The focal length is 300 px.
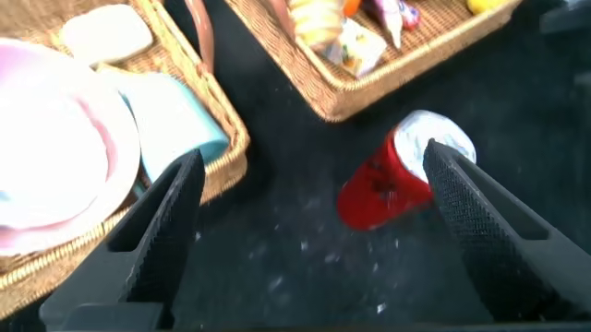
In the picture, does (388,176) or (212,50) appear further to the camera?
(212,50)

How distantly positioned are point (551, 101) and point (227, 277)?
502 millimetres

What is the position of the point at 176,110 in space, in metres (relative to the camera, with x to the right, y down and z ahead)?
(-0.099, -0.048, 0.263)

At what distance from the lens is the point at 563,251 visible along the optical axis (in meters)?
0.071

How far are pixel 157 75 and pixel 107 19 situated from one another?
0.135 metres

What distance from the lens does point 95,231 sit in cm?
22.5

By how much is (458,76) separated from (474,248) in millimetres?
412

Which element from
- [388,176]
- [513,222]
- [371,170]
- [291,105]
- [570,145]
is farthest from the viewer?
[570,145]

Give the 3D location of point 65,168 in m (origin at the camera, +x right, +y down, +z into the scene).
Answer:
(-0.180, 0.003, 0.237)

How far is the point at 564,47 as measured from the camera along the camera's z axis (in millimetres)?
475

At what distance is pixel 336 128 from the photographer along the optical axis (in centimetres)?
36.5

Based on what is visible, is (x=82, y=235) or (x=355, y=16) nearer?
(x=82, y=235)

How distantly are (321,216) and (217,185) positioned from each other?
0.114m

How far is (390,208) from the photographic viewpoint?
0.239 m

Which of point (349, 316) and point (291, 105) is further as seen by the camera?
point (291, 105)

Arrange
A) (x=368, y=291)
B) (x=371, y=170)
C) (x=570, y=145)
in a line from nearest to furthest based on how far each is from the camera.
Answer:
(x=371, y=170) → (x=368, y=291) → (x=570, y=145)

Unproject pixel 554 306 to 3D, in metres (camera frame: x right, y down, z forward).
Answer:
(0.057, 0.030, 0.063)

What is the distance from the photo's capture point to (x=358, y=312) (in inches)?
11.34

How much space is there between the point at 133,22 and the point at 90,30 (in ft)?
0.152

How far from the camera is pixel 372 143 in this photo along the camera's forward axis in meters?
0.363

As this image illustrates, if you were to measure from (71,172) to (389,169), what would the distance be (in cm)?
24.6

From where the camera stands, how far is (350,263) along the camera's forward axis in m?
0.305

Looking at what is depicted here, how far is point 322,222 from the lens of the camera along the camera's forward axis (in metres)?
0.317
